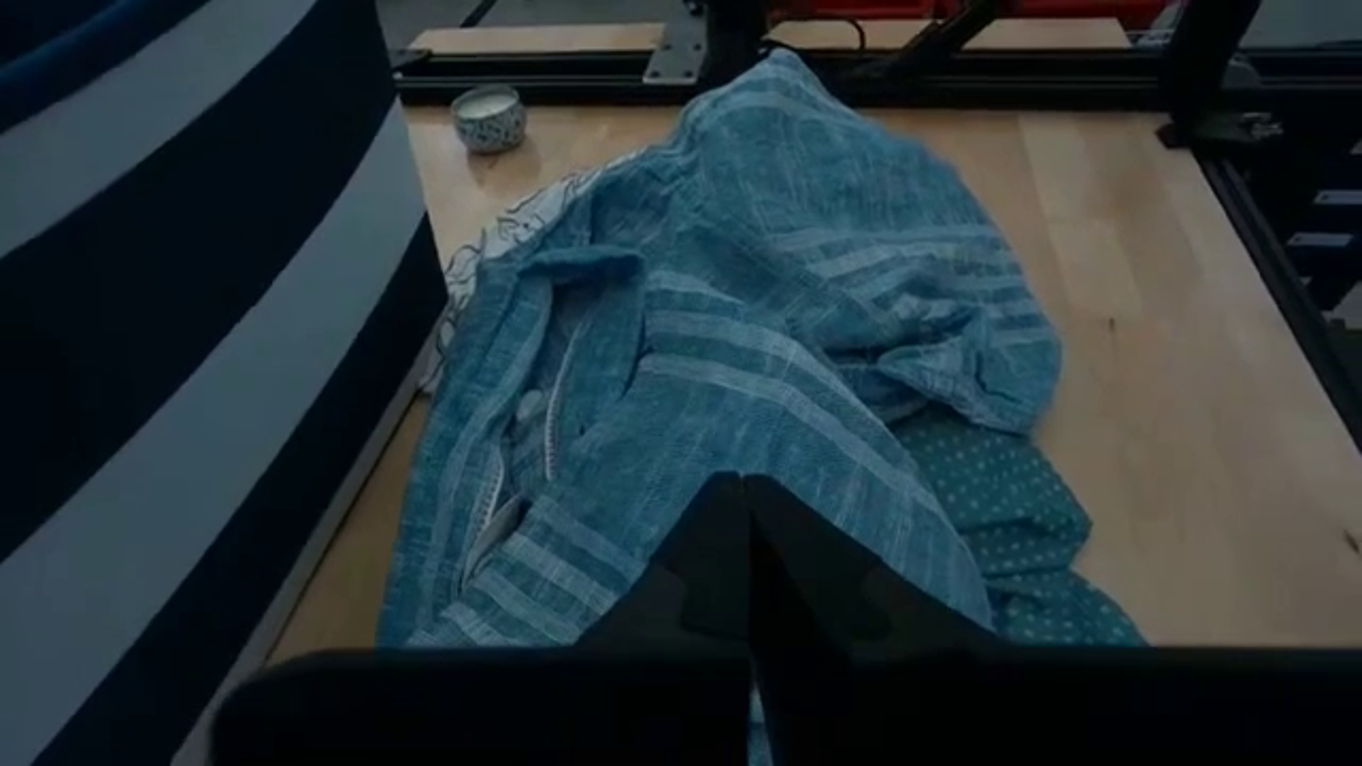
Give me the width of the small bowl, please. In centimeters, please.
About 5.8cm.
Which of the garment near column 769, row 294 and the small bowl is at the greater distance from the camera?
The small bowl.
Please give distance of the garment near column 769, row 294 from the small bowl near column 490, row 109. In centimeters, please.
About 40.2cm.
